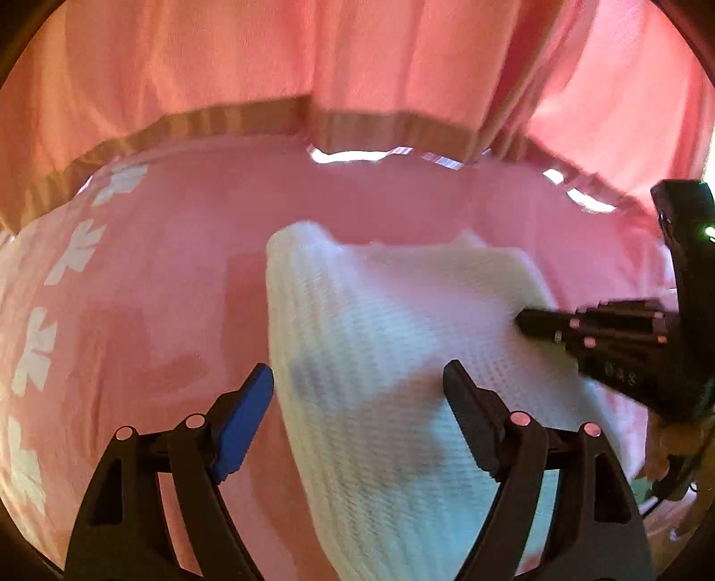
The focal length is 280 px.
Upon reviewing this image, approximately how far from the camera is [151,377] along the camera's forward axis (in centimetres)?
15.2

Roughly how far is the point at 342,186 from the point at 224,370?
23.5 cm

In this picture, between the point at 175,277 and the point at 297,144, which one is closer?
the point at 175,277

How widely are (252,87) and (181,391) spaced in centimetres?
37.2

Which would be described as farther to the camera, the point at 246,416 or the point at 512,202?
the point at 512,202

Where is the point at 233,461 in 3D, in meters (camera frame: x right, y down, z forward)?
(-0.039, 0.053, 0.068)

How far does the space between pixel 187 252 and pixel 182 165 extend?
189 mm

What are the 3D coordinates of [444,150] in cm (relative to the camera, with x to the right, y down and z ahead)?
(13.7, -22.4, 37.8)

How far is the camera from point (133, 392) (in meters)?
0.140

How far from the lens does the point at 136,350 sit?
16.0 centimetres

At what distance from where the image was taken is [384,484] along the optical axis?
0.095 metres

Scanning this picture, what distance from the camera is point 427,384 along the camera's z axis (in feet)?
0.399

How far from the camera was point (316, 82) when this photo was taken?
0.882ft

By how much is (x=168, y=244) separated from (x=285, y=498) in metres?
0.244

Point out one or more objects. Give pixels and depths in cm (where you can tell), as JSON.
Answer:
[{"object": "white knitted garment", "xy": [380, 340]}, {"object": "tan striped hem", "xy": [268, 116], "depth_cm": 32.9}, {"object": "pink curtain", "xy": [358, 58], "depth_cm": 24.2}, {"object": "pink bedsheet", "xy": [179, 277], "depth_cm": 20.4}]

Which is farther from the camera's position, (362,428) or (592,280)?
(592,280)

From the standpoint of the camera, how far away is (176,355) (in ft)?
0.548

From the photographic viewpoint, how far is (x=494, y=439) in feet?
0.219
